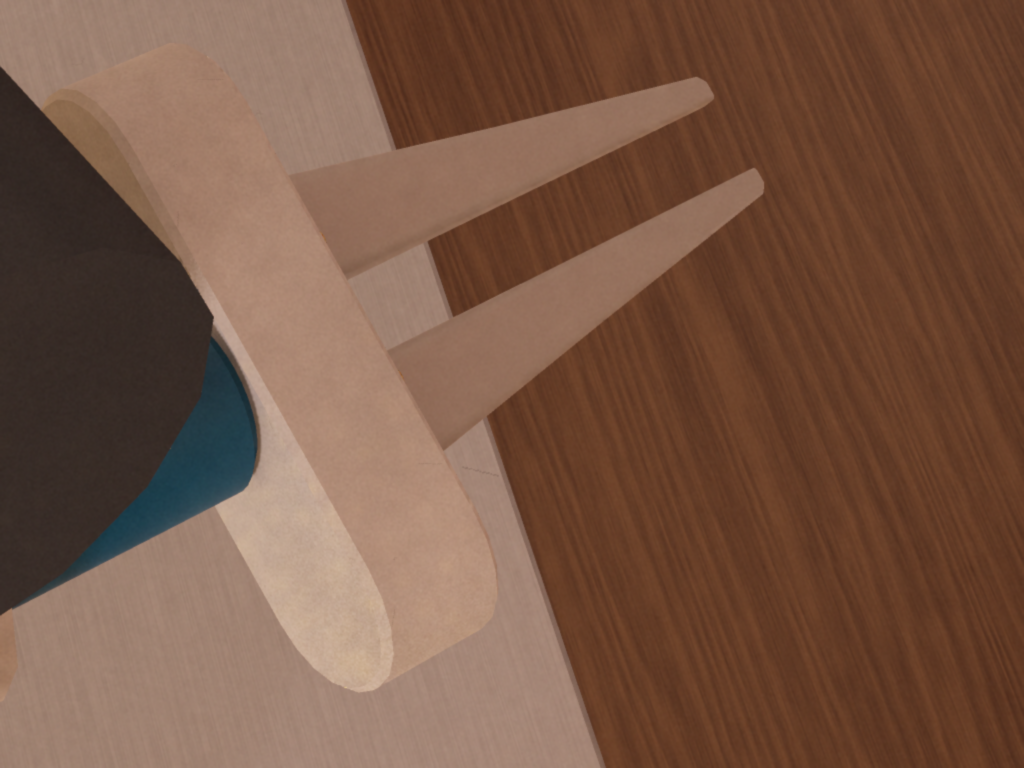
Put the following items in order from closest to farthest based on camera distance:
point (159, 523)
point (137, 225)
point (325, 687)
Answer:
point (137, 225) → point (159, 523) → point (325, 687)

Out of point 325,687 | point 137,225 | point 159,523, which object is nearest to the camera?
point 137,225

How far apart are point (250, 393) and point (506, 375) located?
6.8 cm

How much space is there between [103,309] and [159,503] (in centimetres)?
14.0

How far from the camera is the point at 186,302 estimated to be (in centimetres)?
53.3

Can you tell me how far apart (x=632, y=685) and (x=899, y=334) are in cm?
30.1

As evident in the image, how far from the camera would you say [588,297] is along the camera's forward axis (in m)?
0.720

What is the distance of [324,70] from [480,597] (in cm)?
50.0

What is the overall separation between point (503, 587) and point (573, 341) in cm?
32.7

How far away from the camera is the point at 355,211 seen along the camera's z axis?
0.698 m

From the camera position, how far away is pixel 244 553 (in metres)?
0.694

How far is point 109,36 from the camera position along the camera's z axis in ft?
3.775

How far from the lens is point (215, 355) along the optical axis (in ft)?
2.158

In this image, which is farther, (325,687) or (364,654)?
(325,687)

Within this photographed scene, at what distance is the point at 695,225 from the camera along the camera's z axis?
739 millimetres

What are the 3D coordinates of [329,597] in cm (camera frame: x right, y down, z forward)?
(-3.8, 4.5, 67.1)

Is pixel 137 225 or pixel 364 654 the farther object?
pixel 364 654

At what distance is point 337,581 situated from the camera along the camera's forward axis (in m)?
0.665

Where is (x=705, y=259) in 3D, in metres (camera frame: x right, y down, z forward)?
(0.123, -0.079, 2.028)

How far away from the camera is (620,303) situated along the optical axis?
72.4 cm

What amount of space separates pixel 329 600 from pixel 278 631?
1.166ft

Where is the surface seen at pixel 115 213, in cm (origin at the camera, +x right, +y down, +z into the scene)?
(-6.5, -2.8, 52.1)

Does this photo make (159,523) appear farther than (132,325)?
Yes
